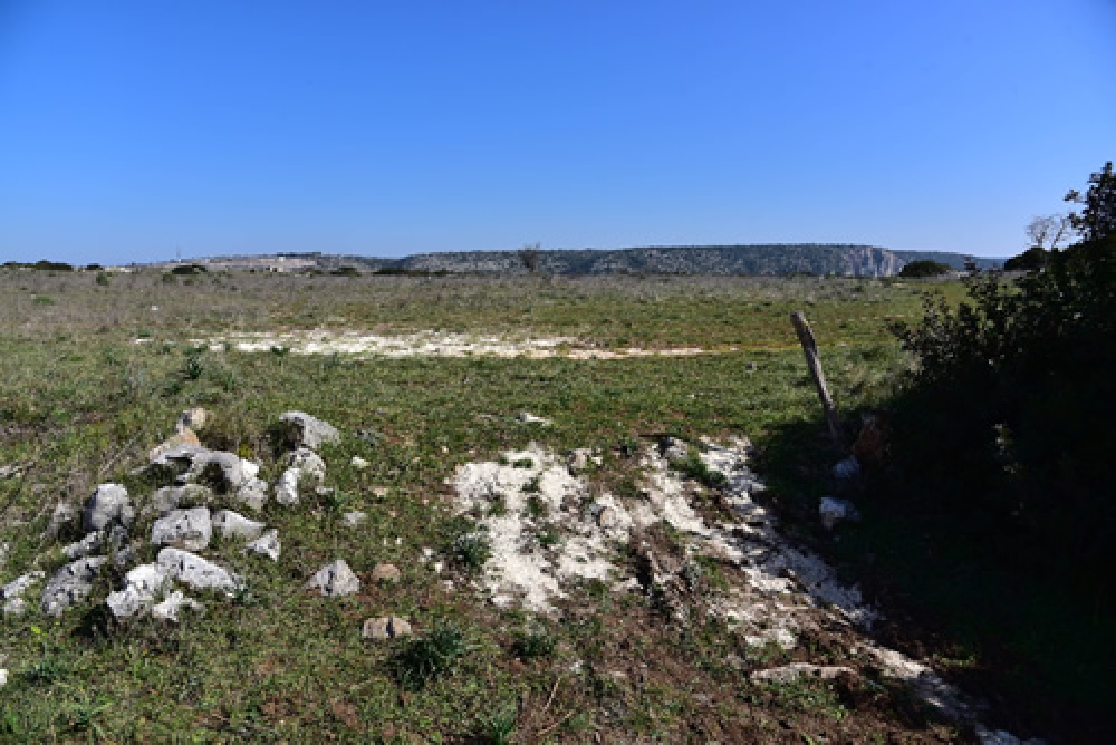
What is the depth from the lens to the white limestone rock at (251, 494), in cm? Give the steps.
Opposite edges: (238, 488), (265, 504)
Actual size parallel to the image plane ≈ 27.6 cm
Apparent size = √((265 - 238)² + (504 - 488)²) = 31 px
Focal length ≈ 620 px
Distance = focal length · actual size / apparent size = 620 · 27.6 / 31 = 552.0 cm
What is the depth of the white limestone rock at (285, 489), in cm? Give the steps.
Opposite edges: (289, 467), (289, 506)
Actual size parallel to the image plane ≈ 35.8 cm
Apparent size = 506 - 467 = 39 px
Distance = focal length · actual size / apparent size = 620 · 35.8 / 39 = 569.1 cm
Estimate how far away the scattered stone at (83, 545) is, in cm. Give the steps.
Opposite edges: (64, 557), (104, 533)
Actual size parallel to the image plane ≈ 35.0 cm
Apparent size = √((104 - 64)² + (557 - 533)²) = 47 px
Distance = focal length · actual size / apparent size = 620 · 35.0 / 47 = 461.7 cm
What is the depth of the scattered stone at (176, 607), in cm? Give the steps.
Opposite edges: (153, 617), (192, 597)
Actual size parallel to the image plane ≈ 29.2 cm
Apparent size = √((192 - 153)² + (617 - 597)²) = 44 px
Distance = focal length · actual size / apparent size = 620 · 29.2 / 44 = 411.5 cm
